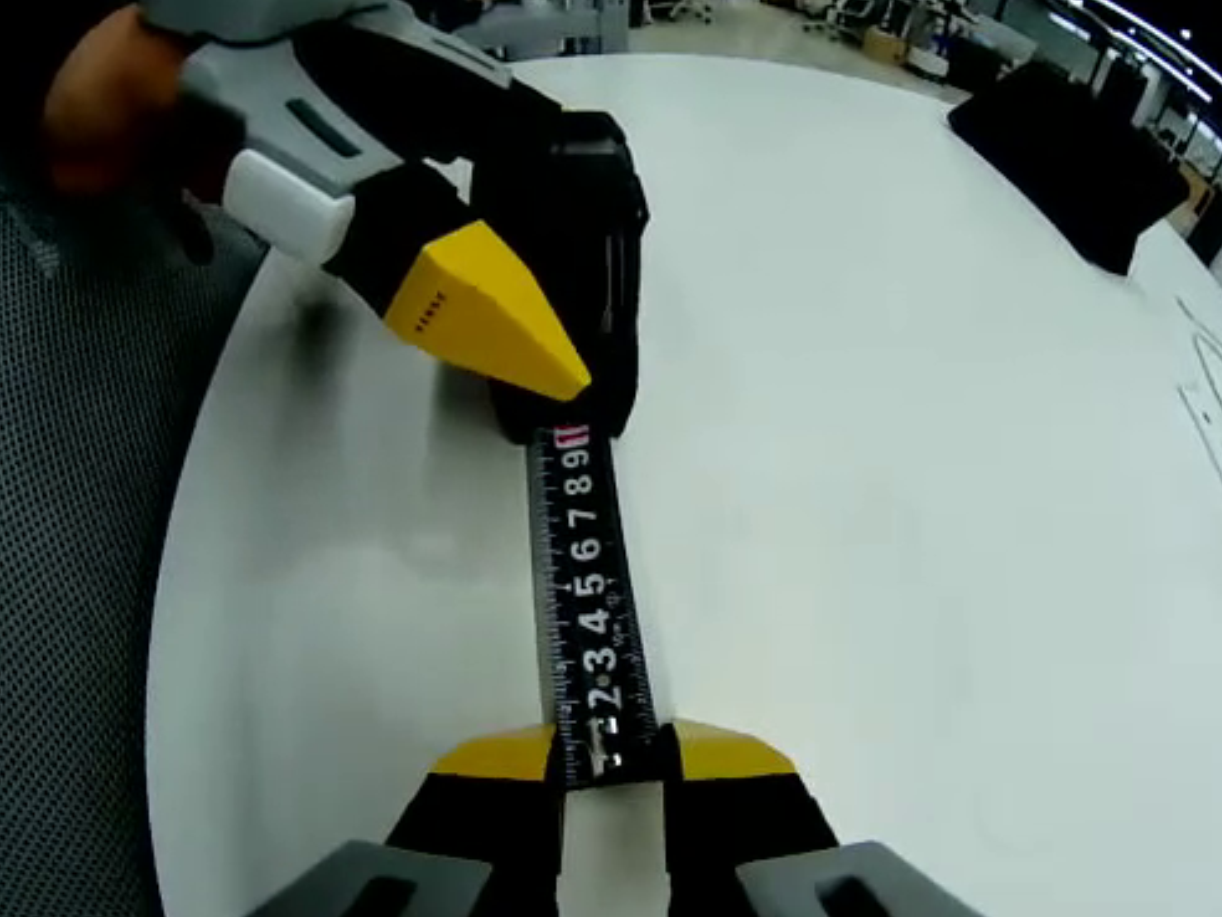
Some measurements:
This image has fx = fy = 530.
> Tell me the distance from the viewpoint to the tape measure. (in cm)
Roughly 12.8 cm.
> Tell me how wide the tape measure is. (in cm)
Roughly 2.5 cm.
